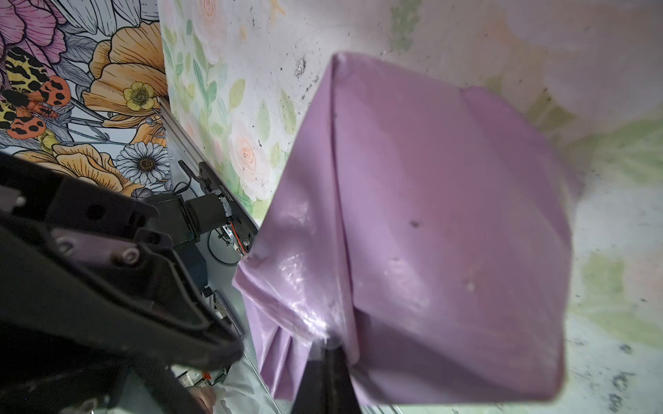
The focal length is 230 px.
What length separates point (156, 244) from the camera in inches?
4.71

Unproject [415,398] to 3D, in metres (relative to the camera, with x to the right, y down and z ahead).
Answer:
(0.031, 0.057, 0.078)

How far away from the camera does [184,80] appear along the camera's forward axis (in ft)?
1.362

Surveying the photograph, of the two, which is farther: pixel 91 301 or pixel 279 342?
pixel 279 342

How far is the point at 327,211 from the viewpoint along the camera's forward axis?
0.073 metres

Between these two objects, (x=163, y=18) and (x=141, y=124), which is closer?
(x=163, y=18)

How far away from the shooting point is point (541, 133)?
12.6 centimetres

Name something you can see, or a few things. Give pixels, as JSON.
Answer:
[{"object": "paper", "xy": [448, 215]}]

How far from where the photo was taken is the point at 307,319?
95mm

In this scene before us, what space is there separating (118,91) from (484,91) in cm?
65.6

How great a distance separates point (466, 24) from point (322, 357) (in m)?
0.179

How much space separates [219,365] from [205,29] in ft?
1.316

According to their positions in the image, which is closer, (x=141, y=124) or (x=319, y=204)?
(x=319, y=204)

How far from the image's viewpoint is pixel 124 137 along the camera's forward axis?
544mm

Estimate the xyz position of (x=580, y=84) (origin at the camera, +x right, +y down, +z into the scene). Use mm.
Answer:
(123, -61, 112)

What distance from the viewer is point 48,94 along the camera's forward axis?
0.423 m

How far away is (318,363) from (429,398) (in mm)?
38

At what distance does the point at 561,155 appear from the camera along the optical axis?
124mm
